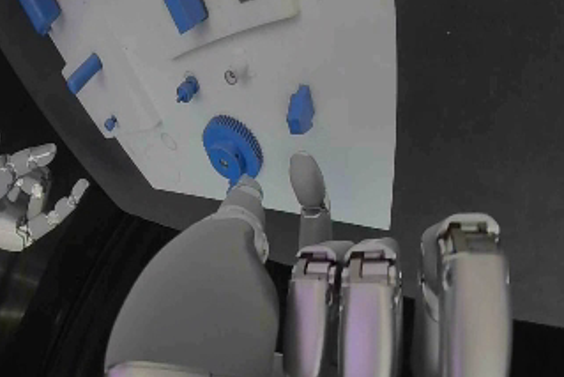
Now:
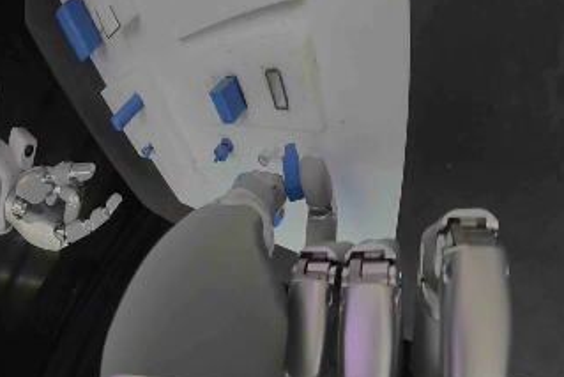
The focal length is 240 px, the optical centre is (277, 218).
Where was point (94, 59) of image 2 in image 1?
[53, 35]
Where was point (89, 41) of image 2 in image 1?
[45, 9]
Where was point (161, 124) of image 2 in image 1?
[121, 83]
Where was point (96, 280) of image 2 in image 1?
[80, 300]
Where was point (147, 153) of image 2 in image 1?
[110, 127]
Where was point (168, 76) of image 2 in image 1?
[125, 20]
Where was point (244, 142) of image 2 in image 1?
[209, 70]
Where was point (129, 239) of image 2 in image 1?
[111, 253]
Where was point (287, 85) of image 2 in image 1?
out of view
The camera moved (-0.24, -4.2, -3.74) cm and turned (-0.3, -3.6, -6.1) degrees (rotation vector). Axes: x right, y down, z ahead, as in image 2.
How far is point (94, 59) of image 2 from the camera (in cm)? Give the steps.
Same point in image 1: (53, 35)
Lens distortion: too large to triangulate
Estimated depth ≈ 24.6 cm
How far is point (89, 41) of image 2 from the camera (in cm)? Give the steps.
Same point in image 1: (45, 9)
Lens distortion: too large to triangulate
Estimated depth ≈ 19.0 cm
